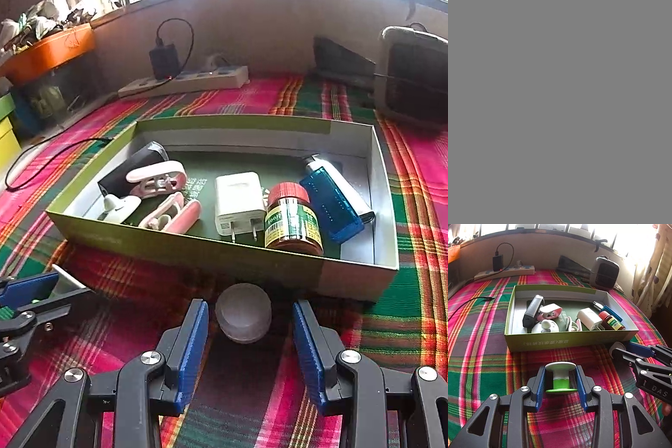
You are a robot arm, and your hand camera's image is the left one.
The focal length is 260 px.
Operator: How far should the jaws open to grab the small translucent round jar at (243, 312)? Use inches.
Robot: approx. 1.1in
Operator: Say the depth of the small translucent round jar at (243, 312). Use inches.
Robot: approx. 4.8in
